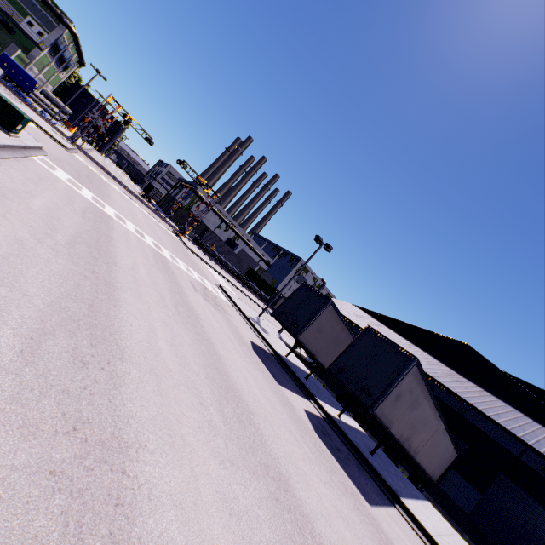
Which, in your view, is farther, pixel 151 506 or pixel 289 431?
pixel 289 431

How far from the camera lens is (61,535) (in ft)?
7.38

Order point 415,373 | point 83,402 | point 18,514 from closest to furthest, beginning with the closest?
point 18,514 → point 83,402 → point 415,373

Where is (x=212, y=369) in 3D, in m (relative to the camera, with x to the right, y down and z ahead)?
(-1.68, 2.71, 7.64)

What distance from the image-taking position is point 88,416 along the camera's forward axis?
3373 millimetres

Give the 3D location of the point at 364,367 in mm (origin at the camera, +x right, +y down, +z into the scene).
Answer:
(3915, 4023, 11547)

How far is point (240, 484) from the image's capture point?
4426 millimetres

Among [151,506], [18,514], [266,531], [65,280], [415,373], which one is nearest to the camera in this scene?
[18,514]

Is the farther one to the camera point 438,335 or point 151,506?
point 438,335

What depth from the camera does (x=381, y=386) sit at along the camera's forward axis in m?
10.7

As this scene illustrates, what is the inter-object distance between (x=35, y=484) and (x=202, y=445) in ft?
8.30

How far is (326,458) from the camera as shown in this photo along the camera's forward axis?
8.45 m

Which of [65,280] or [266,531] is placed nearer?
[266,531]

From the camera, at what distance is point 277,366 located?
48.2 ft

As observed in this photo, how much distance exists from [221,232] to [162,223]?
32581mm

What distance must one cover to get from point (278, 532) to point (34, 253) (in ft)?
22.5

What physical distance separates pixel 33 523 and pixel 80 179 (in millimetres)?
20967

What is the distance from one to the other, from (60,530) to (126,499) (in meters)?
0.70

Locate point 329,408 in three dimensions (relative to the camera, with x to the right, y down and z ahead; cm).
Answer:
(295, 706, 1417)

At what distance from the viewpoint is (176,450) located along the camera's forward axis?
4004 mm

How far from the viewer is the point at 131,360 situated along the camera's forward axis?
5.07m

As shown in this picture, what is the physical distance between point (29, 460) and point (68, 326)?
2467mm

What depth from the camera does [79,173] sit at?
20.1 m
